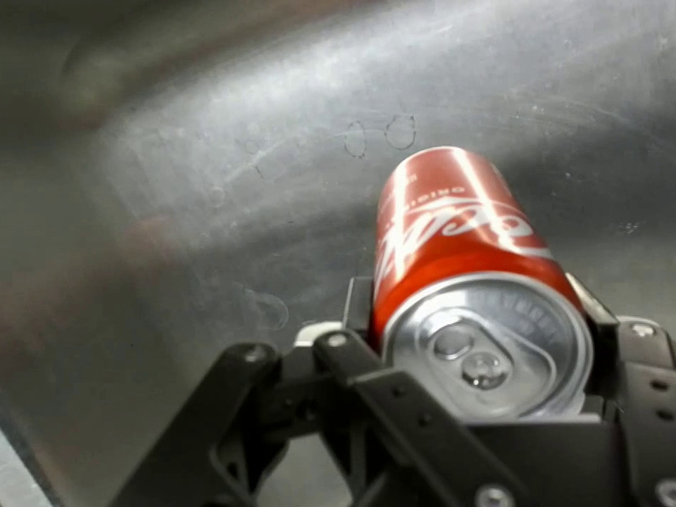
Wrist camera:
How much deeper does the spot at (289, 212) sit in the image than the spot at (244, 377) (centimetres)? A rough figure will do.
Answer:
About 17 centimetres
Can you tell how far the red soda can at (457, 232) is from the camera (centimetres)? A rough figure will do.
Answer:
About 14 centimetres
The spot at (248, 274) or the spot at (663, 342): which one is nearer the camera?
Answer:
The spot at (663, 342)
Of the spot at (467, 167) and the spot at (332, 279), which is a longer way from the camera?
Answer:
The spot at (332, 279)
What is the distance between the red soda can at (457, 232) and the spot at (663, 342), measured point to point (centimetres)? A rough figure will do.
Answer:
About 6 centimetres
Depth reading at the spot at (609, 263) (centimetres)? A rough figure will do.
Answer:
About 25 centimetres
